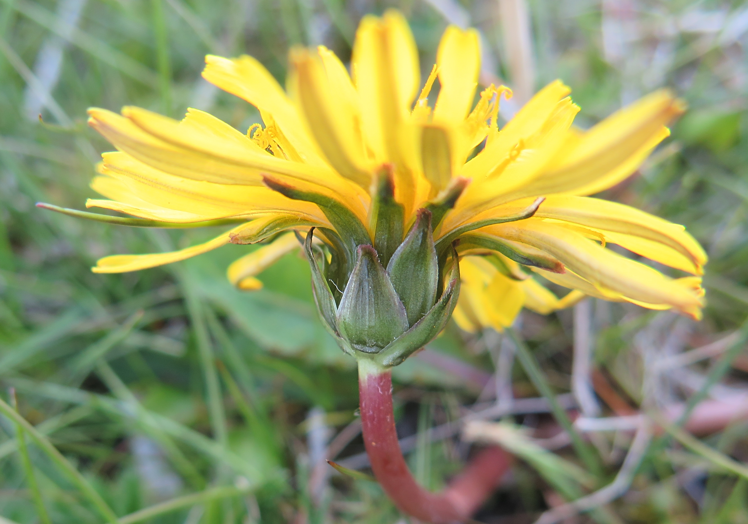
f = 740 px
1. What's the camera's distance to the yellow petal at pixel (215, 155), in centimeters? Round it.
4 centimeters
